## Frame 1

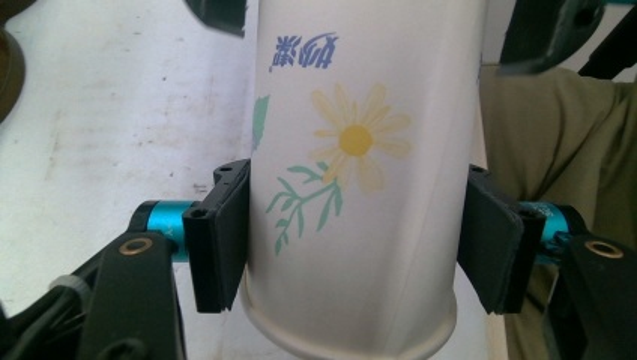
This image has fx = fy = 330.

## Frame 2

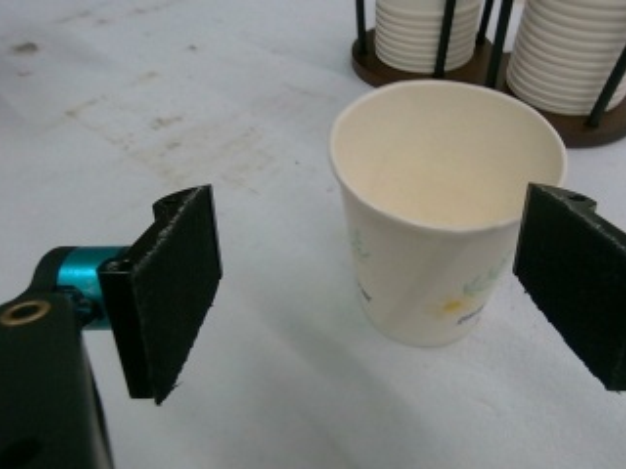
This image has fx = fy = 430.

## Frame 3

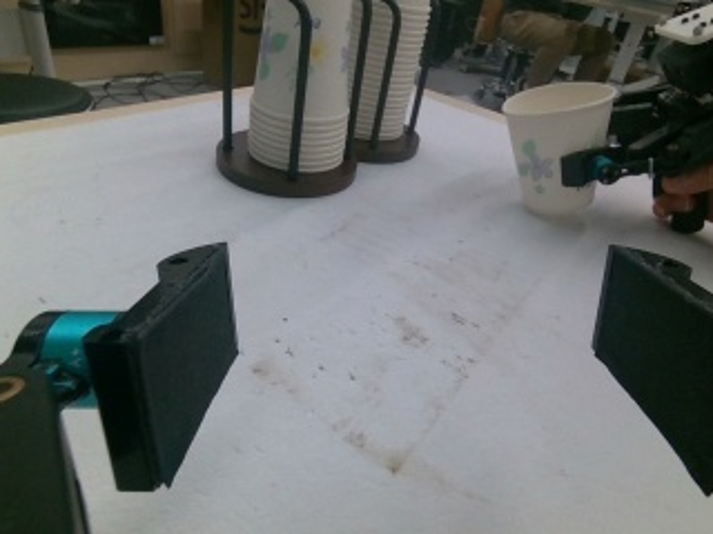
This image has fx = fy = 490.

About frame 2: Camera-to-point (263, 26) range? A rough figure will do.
I'd say 39 centimetres.
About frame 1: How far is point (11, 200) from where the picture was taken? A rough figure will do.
Depth: 20 centimetres.
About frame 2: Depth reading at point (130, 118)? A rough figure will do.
Estimated at 30 centimetres.
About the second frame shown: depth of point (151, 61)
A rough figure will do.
It's 36 centimetres away.
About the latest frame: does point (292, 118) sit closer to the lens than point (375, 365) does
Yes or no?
no
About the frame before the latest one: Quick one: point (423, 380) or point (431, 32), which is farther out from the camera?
Point (431, 32) is farther.
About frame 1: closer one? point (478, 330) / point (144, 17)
The closer one is point (478, 330).
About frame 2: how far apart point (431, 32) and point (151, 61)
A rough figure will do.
Around 23 centimetres, point to point.
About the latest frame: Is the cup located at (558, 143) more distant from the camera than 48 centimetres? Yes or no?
no
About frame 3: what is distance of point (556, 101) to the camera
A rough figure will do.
37 centimetres or so.
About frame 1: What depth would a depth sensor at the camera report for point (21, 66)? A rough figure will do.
About 22 centimetres.
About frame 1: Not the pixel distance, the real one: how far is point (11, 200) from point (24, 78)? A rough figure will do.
Close to 9 centimetres.
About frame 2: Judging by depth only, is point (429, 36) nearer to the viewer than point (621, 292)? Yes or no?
no
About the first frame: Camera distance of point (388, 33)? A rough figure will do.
I'd say 6 centimetres.
